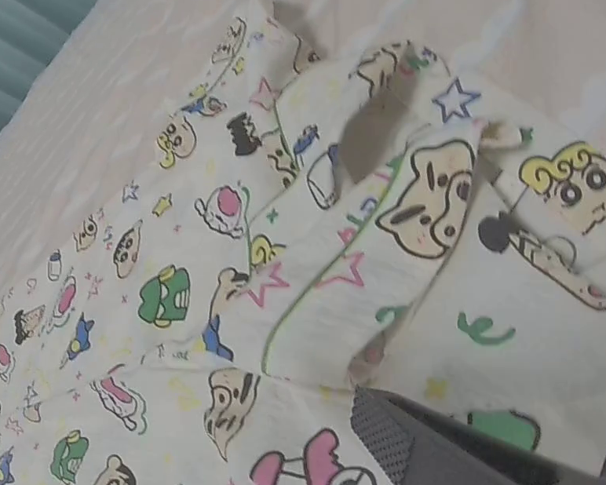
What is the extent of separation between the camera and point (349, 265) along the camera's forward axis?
184 millimetres

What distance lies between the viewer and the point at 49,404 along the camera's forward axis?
293 millimetres

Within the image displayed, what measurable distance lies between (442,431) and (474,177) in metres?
0.135

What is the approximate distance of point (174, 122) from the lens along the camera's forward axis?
320 millimetres

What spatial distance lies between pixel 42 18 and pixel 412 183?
1574mm

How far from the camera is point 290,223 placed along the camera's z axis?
21.2 cm

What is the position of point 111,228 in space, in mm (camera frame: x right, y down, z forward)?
(-183, -11, 365)

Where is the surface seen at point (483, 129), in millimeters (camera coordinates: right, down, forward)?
(81, -46, 178)

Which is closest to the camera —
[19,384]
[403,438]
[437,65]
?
[403,438]

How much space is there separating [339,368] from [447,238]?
0.223ft

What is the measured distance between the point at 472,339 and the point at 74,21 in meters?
1.624

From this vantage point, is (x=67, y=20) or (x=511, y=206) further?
(x=67, y=20)

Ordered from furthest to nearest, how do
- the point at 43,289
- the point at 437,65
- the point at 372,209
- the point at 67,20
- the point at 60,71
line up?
1. the point at 67,20
2. the point at 60,71
3. the point at 43,289
4. the point at 437,65
5. the point at 372,209

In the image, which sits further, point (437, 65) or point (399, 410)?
point (437, 65)

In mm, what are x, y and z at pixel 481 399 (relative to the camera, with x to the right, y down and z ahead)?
(68, 57, 151)

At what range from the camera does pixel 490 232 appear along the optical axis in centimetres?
16.9

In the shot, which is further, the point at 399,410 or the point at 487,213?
the point at 487,213

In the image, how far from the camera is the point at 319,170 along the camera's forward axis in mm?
204

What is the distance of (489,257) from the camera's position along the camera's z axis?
165 mm

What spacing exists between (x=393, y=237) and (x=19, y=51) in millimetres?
1631

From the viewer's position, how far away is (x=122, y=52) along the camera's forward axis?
584mm

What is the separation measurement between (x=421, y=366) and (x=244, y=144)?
0.621ft

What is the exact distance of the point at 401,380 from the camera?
17.0cm
